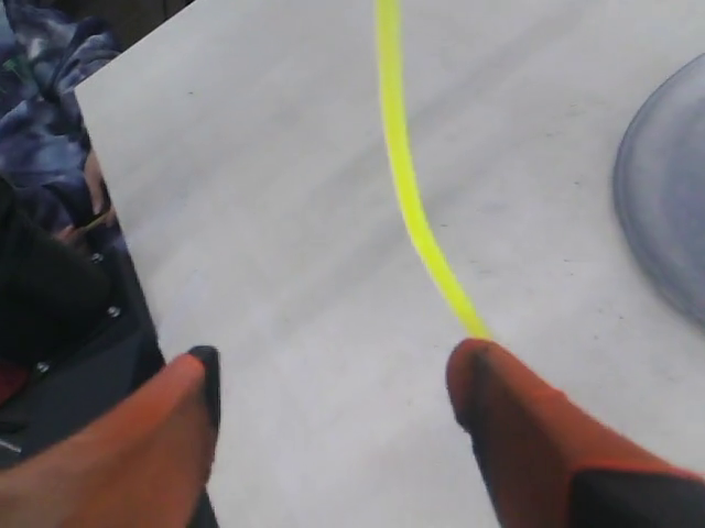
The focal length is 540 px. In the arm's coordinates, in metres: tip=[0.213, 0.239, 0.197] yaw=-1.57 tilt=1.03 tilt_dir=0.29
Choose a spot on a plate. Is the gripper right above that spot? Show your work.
Plate: at (672, 210)
Where the gripper would land: (515, 521)
Offset right in the picture ≈ 0.119 m
Offset up in the picture ≈ 0.163 m
Picture right, in the arm's axes = (cos(yaw), sin(yaw)) = (cos(-1.57), sin(-1.57)) = (0.001, -1.000)
Picture up, in the arm's axes = (-sin(yaw), cos(yaw)) = (1.000, 0.001)
Move = offset right * picture right + offset up * picture up = 0.119 * (0.001, -1.000) + 0.163 * (1.000, 0.001) = (0.163, -0.119) m
Target = tip + move = (0.213, 0.239) + (0.163, -0.119) = (0.376, 0.120) m
Length of the move = sqrt(0.163^2 + (-0.119)^2) = 0.202 m
Lined up (within 0.02 m)? 0.202 >= 0.02, so no
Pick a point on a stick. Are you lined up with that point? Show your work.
Stick: at (402, 165)
Where the gripper would land: (515, 521)
Offset right in the picture ≈ -0.049 m
Offset up in the picture ≈ 0.268 m
Picture right, in the arm's axes = (cos(yaw), sin(yaw)) = (cos(-1.57), sin(-1.57)) = (0.001, -1.000)
Picture up, in the arm's axes = (-sin(yaw), cos(yaw)) = (1.000, 0.001)
Move = offset right * picture right + offset up * picture up = -0.049 * (0.001, -1.000) + 0.268 * (1.000, 0.001) = (0.268, 0.049) m
Target = tip + move = (0.213, 0.239) + (0.268, 0.049) = (0.481, 0.288) m
Length of the move = sqrt(0.268^2 + 0.049^2) = 0.272 m
Lined up (within 0.02 m)? 0.272 >= 0.02, so no
